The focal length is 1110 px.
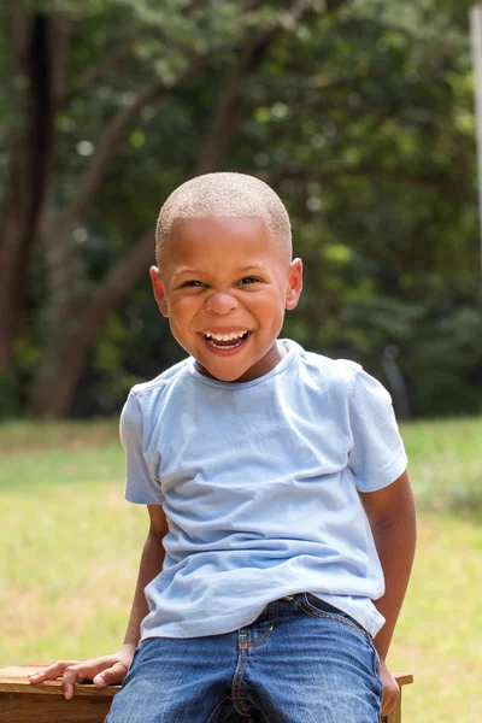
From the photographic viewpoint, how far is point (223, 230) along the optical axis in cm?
195

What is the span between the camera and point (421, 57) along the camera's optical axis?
46.0ft

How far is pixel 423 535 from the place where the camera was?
689 centimetres

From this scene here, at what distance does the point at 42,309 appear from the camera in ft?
60.3

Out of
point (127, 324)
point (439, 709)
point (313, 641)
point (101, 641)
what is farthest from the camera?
point (127, 324)

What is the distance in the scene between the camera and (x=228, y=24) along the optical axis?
12.3 meters

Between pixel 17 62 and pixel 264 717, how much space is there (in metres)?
14.2

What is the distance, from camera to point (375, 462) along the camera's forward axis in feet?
6.61

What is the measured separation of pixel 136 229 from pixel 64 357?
323 centimetres

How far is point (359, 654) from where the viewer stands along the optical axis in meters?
1.87

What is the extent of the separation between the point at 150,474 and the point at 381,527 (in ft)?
1.48

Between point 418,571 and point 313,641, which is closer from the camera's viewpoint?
point 313,641

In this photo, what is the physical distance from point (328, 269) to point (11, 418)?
6.04 metres

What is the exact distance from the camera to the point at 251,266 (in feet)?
6.45

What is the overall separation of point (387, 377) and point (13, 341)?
43.4 feet

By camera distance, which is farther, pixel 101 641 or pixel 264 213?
pixel 101 641

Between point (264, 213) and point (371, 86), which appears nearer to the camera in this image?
point (264, 213)

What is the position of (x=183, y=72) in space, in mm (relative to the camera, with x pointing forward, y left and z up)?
(14547, 751, 3788)

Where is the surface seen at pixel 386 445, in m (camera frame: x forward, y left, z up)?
(2.02, -0.26, -0.15)

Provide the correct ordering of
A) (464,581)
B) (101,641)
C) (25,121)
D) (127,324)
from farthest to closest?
(127,324), (25,121), (464,581), (101,641)

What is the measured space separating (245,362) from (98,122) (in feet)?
52.5

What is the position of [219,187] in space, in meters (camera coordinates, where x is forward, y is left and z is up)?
(2.01, 0.04, 0.32)

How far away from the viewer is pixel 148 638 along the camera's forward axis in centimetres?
196
